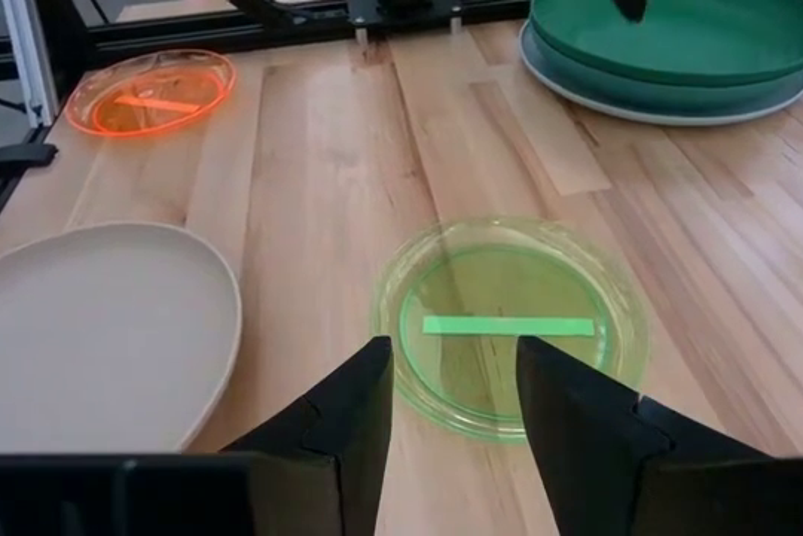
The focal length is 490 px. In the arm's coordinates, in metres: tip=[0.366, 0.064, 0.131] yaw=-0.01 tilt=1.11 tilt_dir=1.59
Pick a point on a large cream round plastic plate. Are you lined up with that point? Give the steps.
Large cream round plastic plate: pixel (94, 320)
Going straight down, the gripper lands at: (458, 530)
Offset right in the picture ≈ -0.215 m
Offset up in the picture ≈ 0.115 m
Picture right, in the arm's axes = (cos(yaw), sin(yaw)) = (cos(-0.01), sin(-0.01)) = (1.000, -0.010)
Picture up, in the arm's axes = (-sin(yaw), cos(yaw)) = (0.010, 1.000)
Move = offset right × picture right + offset up × picture up = -0.215 × (1.000, -0.010) + 0.115 × (0.010, 1.000) = (-0.214, 0.117) m
Target = tip + move = (0.366, 0.064) + (-0.214, 0.117) = (0.152, 0.181) m
Distance to move = √((-0.214)² + 0.117²) = 0.244 m
Lined up (within 0.02 m)? 0.244 ≥ 0.02, so no
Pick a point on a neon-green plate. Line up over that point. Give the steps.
Neon-green plate: pixel (494, 280)
Going straight down, the gripper lands at: (458, 530)
Offset right in the picture ≈ 0.030 m
Offset up in the picture ≈ 0.140 m
Picture right, in the arm's axes = (cos(yaw), sin(yaw)) = (cos(-0.01), sin(-0.01)) = (1.000, -0.010)
Picture up, in the arm's axes = (-sin(yaw), cos(yaw)) = (0.010, 1.000)
Move = offset right × picture right + offset up × picture up = 0.030 × (1.000, -0.010) + 0.140 × (0.010, 1.000) = (0.031, 0.140) m
Target = tip + move = (0.366, 0.064) + (0.031, 0.140) = (0.397, 0.204) m
Distance to move = √(0.031² + 0.140²) = 0.143 m
Lined up already (within 0.02 m)? 0.143 ≥ 0.02, so no
